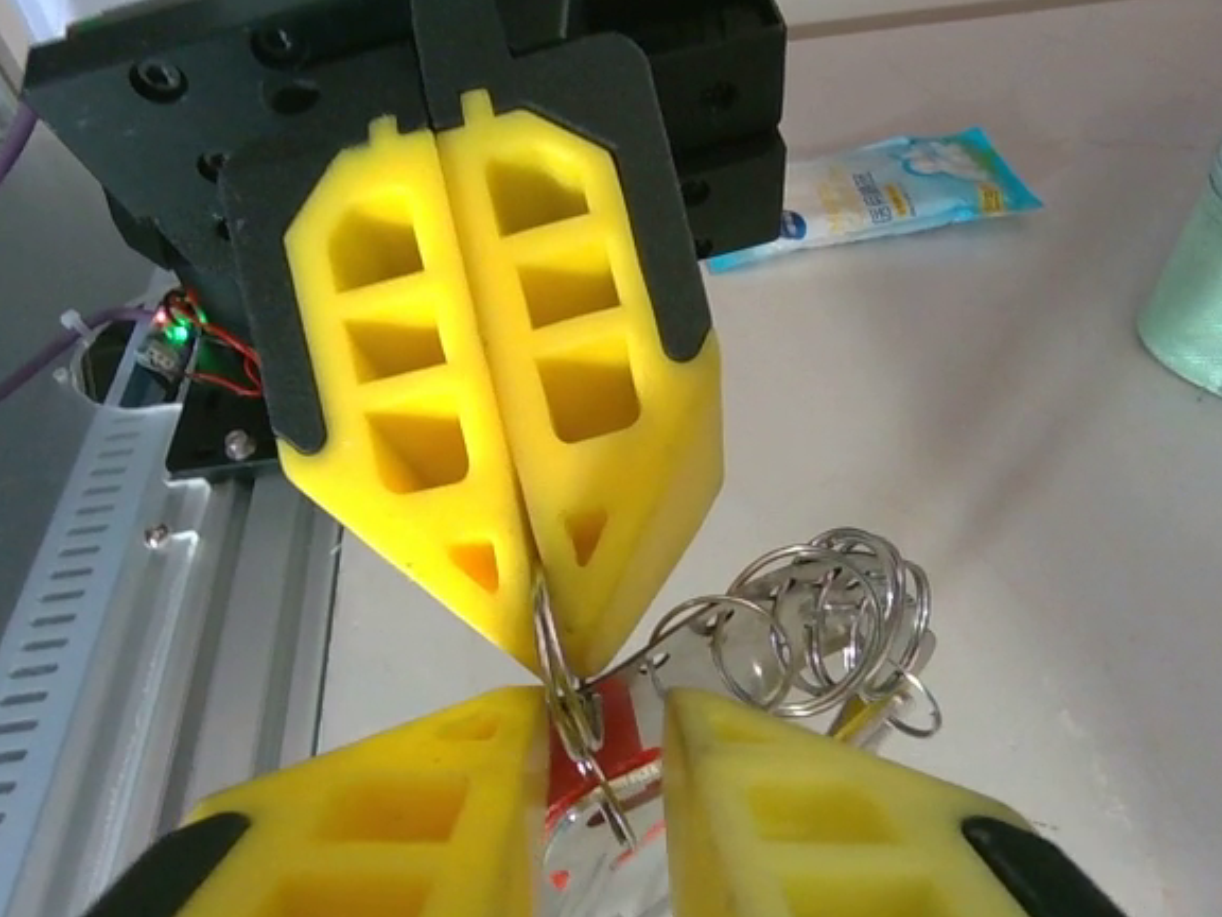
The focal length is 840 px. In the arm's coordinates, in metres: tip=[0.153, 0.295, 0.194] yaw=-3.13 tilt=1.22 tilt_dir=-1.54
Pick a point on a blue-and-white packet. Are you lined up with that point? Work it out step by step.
Blue-and-white packet: pixel (875, 196)
Going straight down, the gripper lands at: (608, 726)
Offset right in the image ≈ 0.135 m
Offset up in the image ≈ 0.355 m
Image right, in the arm's axes = (cos(yaw), sin(yaw)) = (cos(-3.13), sin(-3.13)) = (-1.000, -0.012)
Image up, in the arm's axes = (-sin(yaw), cos(yaw)) = (0.012, -1.000)
Move = offset right × image right + offset up × image up = 0.135 × (-1.000, -0.012) + 0.355 × (0.012, -1.000) = (-0.131, -0.357) m
New position = tip + move = (0.153, 0.295) + (-0.131, -0.357) = (0.022, -0.062) m
Length of the move = √((-0.131)² + (-0.357)²) = 0.380 m
Lined up (within 0.02 m)? 0.380 ≥ 0.02, so no
